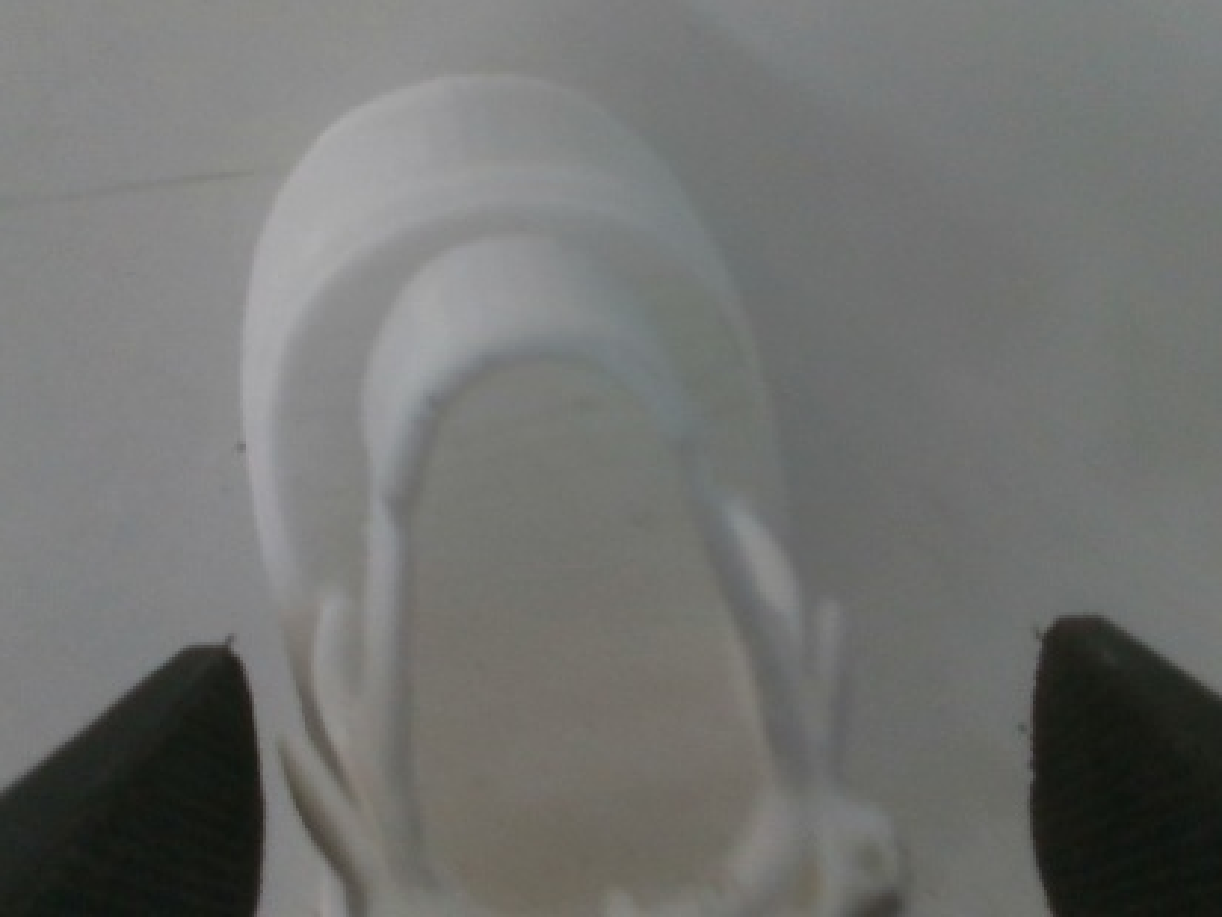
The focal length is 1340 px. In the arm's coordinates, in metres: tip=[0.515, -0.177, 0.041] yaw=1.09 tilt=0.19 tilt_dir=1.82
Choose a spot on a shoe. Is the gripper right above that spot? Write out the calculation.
Shoe: at (525, 448)
Going straight down, the gripper lands at: (646, 662)
Error right in the picture ≈ -0.010 m
Error up in the picture ≈ 0.021 m
Picture right, in the arm's axes = (cos(yaw), sin(yaw)) = (cos(1.09), sin(1.09)) = (0.462, 0.887)
Picture up, in the arm's axes = (-sin(yaw), cos(yaw)) = (-0.887, 0.462)
Move = error right × picture right + error up × picture up = -0.010 × (0.462, 0.887) + 0.021 × (-0.887, 0.462) = (-0.023, 0.001) m
Goal = tip + move = (0.515, -0.177) + (-0.023, 0.001) = (0.492, -0.176) m
Length of the move = √((-0.023)² + 0.001²) = 0.023 m
Lined up (within 0.02 m)? 0.023 ≥ 0.02, so no
